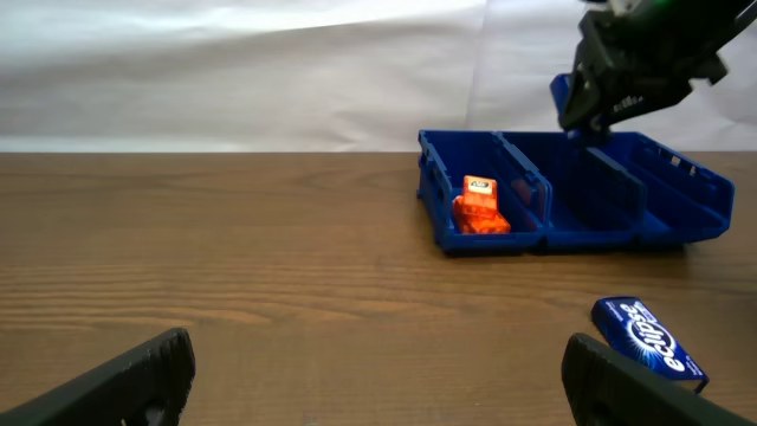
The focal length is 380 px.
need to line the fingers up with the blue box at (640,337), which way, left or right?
Right
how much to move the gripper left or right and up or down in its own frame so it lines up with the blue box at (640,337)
Right 0.192 m, then down 0.134 m
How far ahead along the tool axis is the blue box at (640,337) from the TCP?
0.154 m
